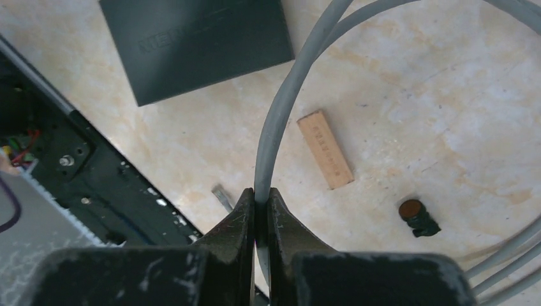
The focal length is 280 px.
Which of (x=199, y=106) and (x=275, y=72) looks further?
(x=199, y=106)

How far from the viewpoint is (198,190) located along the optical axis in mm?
314

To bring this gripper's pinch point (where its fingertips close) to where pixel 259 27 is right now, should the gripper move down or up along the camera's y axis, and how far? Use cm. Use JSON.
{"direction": "up", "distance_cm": 12.7}

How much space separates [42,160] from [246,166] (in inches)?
10.05

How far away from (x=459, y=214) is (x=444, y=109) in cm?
10.5

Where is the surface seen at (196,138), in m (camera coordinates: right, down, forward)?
(-0.080, -0.017, 0.296)

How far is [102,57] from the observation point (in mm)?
290

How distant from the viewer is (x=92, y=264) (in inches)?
1.26

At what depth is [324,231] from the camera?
29.8cm

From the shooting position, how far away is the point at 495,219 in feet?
0.85

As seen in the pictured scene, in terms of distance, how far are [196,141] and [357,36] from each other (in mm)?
189

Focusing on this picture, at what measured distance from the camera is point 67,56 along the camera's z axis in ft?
0.98

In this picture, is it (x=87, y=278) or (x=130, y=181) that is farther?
(x=130, y=181)

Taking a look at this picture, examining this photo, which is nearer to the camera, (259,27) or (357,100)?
(259,27)

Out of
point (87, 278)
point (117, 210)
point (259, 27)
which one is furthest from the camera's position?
point (117, 210)

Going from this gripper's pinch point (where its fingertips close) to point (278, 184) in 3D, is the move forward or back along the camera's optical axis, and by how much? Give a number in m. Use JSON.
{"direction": "forward", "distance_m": 0.144}

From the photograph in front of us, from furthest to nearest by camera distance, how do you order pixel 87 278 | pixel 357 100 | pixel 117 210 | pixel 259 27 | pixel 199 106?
pixel 117 210 > pixel 199 106 > pixel 357 100 > pixel 259 27 > pixel 87 278

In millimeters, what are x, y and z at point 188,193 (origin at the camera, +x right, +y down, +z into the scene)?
(-95, 44, 318)

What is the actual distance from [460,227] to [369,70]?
179 millimetres

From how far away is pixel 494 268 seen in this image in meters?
0.27

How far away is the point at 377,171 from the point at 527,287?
0.19m

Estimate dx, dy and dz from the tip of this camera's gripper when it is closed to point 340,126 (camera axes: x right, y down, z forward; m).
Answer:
(0.070, -0.047, 0.114)

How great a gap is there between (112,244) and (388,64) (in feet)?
1.25

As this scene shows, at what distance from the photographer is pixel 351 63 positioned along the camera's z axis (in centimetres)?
24.6

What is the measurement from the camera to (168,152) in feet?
1.01

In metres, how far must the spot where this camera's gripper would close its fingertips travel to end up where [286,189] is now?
0.15

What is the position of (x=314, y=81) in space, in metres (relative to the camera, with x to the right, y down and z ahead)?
(0.040, -0.068, 0.256)
